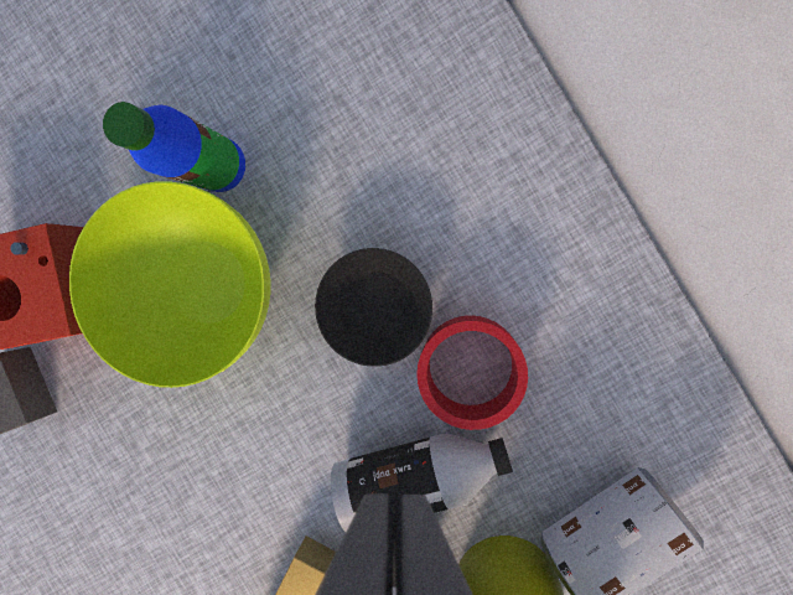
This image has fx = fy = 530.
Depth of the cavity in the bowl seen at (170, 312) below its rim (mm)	73
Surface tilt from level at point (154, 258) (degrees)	38
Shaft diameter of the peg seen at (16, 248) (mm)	11
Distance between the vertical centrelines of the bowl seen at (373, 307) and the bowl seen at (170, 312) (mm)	171
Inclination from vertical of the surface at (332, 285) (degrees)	31
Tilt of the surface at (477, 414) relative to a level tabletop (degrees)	89
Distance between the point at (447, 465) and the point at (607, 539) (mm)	138
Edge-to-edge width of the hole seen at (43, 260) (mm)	10
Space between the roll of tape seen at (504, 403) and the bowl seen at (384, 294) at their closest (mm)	4
